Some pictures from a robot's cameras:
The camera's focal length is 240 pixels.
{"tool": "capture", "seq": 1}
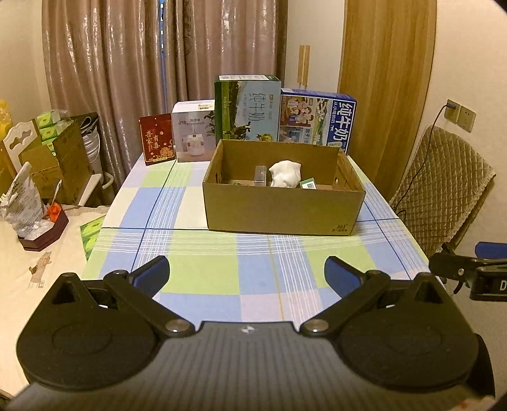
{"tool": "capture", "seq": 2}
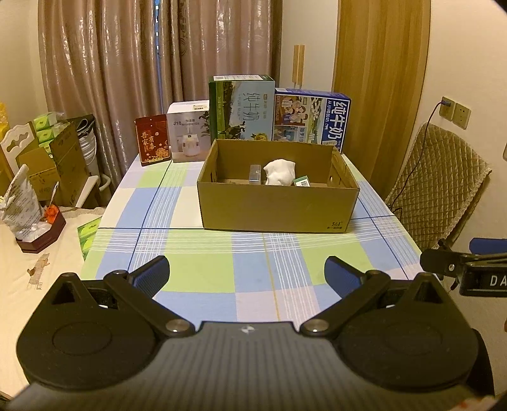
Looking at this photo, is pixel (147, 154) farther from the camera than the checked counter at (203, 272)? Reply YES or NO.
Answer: YES.
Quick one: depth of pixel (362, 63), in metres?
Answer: 0.741
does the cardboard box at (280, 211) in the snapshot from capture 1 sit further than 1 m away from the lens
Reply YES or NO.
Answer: NO.
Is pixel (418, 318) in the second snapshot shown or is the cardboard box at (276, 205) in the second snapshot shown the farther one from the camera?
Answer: cardboard box at (276, 205) in the second snapshot shown
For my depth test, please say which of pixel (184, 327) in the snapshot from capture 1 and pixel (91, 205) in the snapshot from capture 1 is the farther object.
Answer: pixel (91, 205) in the snapshot from capture 1
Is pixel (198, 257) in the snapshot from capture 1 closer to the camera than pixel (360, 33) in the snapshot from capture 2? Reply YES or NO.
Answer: YES.
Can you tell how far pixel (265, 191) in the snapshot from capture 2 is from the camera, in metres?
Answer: 0.469
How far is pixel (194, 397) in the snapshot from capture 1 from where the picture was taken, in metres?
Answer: 0.035
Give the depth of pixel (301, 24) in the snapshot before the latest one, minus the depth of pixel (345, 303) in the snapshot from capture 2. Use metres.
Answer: 0.945
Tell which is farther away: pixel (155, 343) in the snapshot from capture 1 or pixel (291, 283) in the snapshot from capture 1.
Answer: pixel (291, 283) in the snapshot from capture 1
